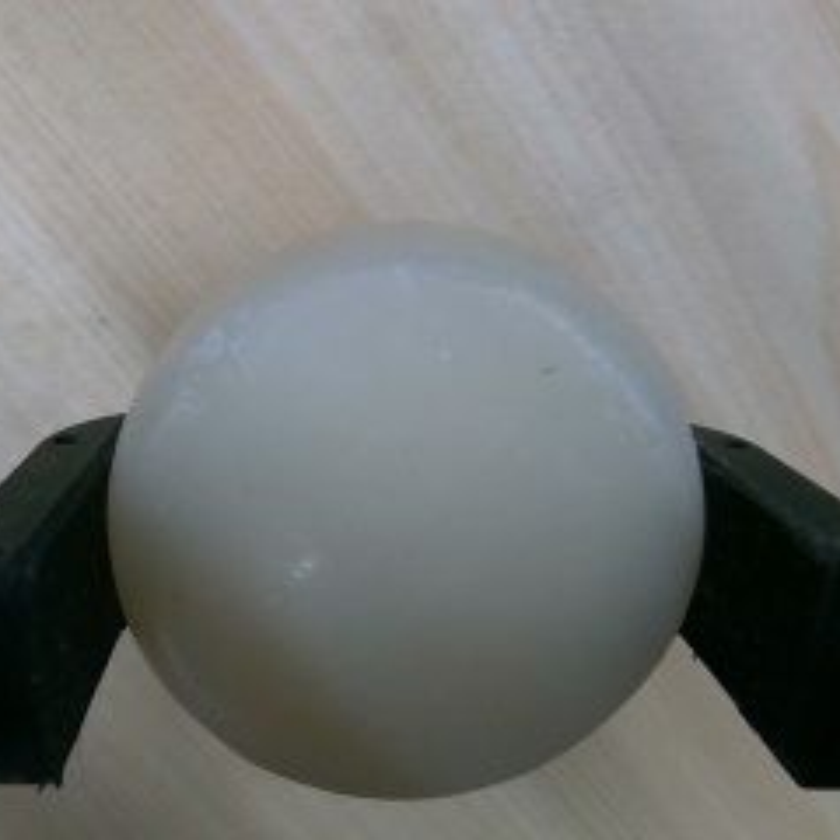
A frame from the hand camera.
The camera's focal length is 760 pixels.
Before the grasp: does the white ball located at x=404, y=484 fit within a 3 cm grip aperture? True or false?
false

distance from camera to the white ball located at x=404, y=484? No need to be exact. Answer in a sentence.
The camera is 7 cm from the white ball located at x=404, y=484.

